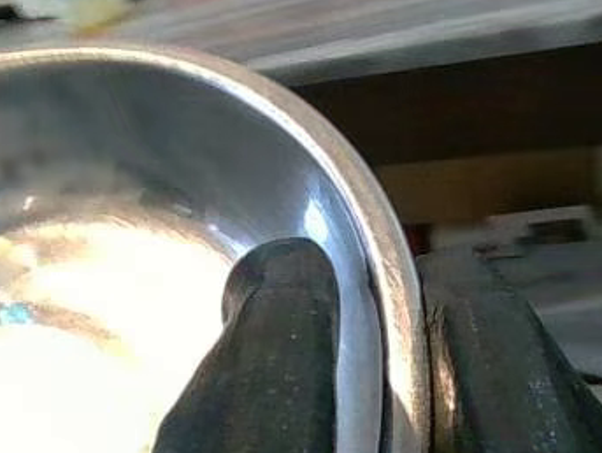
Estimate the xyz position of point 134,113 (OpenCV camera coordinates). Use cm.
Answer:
(-3.3, -2.3, 14.7)

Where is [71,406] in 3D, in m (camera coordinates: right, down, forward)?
(-0.043, 0.034, 0.136)

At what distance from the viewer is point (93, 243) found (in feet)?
0.519

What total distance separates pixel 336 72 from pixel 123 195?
306 millimetres

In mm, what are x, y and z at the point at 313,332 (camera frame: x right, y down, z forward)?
(1, 11, 72)

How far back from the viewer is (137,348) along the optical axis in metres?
0.139

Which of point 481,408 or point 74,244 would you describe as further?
point 74,244

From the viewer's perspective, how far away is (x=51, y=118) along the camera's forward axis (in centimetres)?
15.7

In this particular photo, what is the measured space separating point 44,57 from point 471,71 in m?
0.313

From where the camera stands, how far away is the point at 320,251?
94mm

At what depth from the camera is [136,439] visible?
12.6cm

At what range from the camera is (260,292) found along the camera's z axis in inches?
3.22

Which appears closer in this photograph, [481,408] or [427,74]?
[481,408]

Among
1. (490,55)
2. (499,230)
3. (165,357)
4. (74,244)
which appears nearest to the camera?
(165,357)

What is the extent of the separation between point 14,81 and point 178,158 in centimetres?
4.4

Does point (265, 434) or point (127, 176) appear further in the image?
point (127, 176)

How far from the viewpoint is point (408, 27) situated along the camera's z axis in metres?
0.446

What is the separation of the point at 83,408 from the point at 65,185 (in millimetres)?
54

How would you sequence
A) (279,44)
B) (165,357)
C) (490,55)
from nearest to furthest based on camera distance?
(165,357) < (490,55) < (279,44)

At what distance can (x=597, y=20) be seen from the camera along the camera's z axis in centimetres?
38.4

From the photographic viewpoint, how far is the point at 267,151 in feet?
0.413

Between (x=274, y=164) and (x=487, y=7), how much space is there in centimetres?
35.8

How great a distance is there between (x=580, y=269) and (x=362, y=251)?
865 mm
